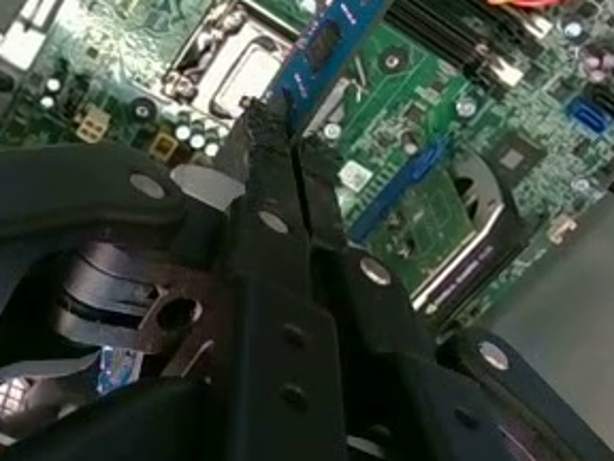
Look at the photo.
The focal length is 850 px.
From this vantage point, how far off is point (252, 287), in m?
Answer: 0.099 m.
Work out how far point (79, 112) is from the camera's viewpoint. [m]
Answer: 0.351 m.
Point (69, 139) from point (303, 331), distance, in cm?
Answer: 28.7 cm.
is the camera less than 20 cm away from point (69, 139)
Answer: Nope.
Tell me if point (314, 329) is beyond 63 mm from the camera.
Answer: Yep.
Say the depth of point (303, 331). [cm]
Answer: 9.6 cm.
